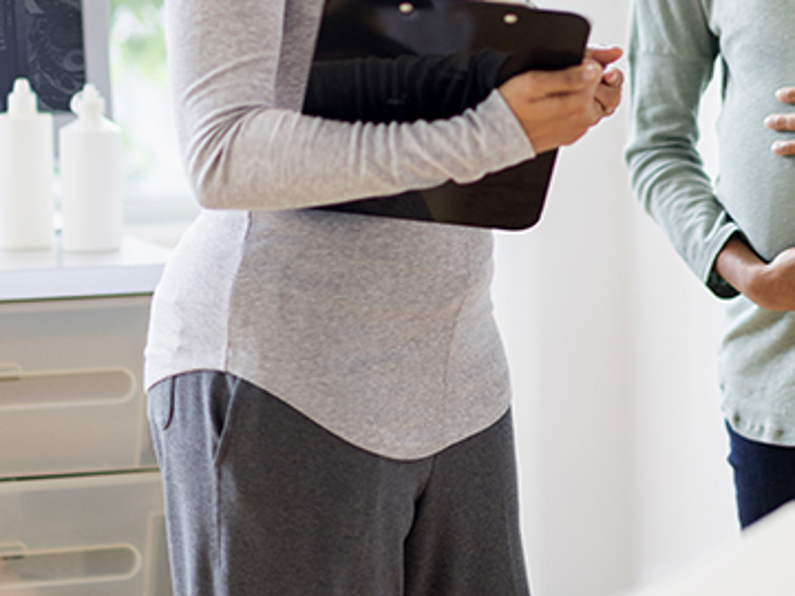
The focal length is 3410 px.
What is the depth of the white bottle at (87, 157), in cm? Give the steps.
Opposite edges: (90, 82), (92, 253)
Actual span ≈ 18.9 cm
Apparent span = √((92 − 90)² + (253 − 82)²) = 171 px
Distance = focal length × actual span ÷ apparent span = 3410 × 18.9 ÷ 171 = 376.9 cm
